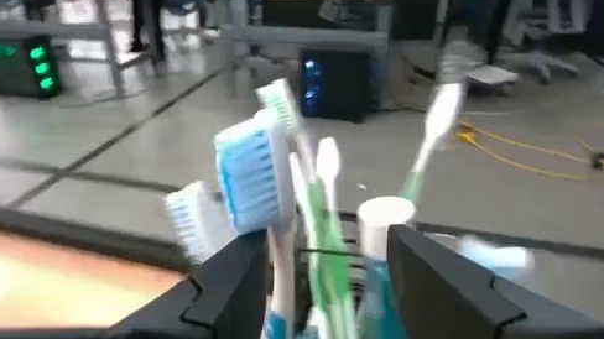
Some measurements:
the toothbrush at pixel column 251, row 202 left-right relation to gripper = left
